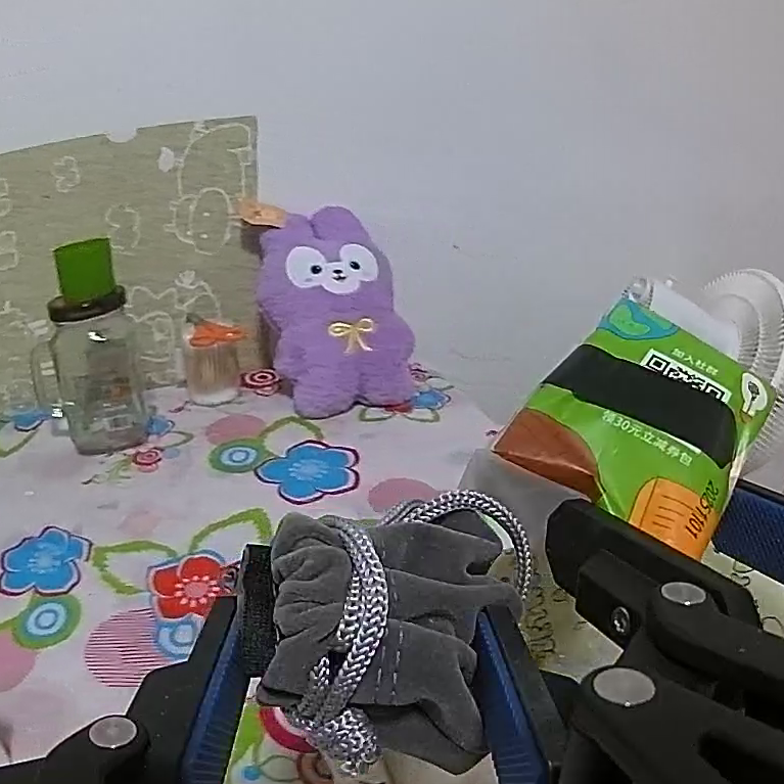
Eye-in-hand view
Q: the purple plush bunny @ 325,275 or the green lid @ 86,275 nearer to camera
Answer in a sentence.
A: Out of the purple plush bunny @ 325,275 and the green lid @ 86,275, closest to the camera is the green lid.
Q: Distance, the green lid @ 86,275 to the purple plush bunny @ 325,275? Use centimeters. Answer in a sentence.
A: The green lid @ 86,275 and the purple plush bunny @ 325,275 are 22.2 cm apart.
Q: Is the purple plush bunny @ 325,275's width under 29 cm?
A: yes
